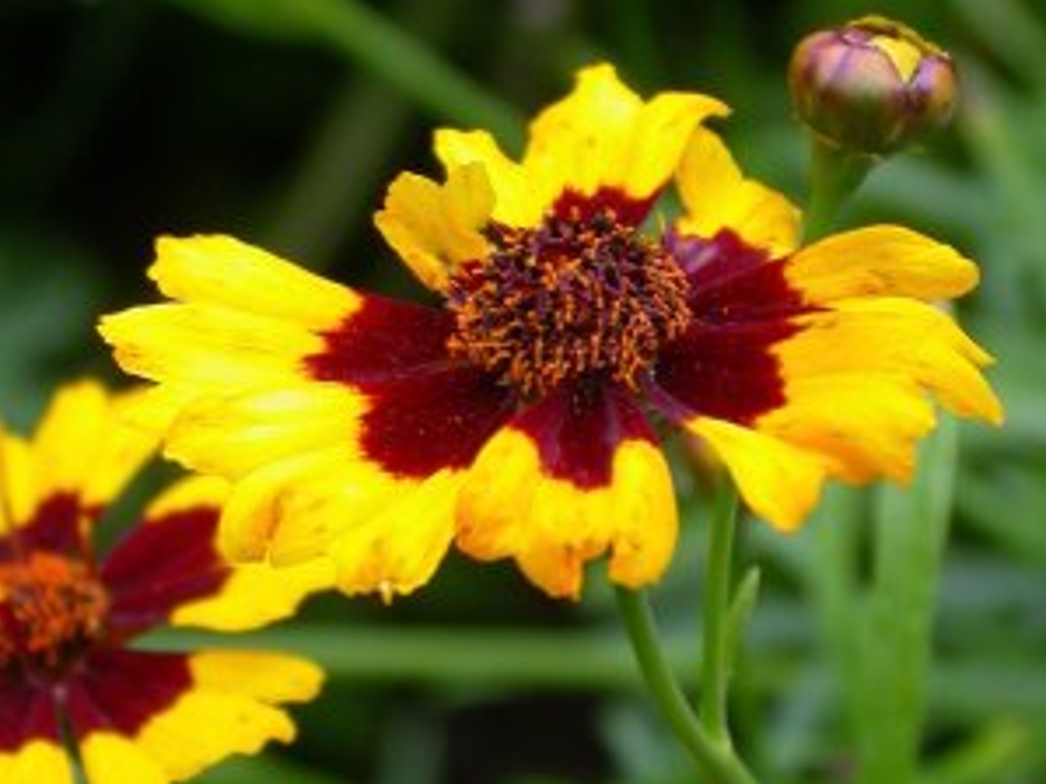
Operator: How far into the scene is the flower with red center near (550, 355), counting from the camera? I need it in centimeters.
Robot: Maybe 15.8 centimeters.
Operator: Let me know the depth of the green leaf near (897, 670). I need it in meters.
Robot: The camera is 0.180 meters from the green leaf near (897, 670).
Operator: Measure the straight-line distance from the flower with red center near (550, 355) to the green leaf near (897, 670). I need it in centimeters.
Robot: Approximately 3.1 centimeters.
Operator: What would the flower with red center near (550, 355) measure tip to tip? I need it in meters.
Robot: That's around 0.033 meters.
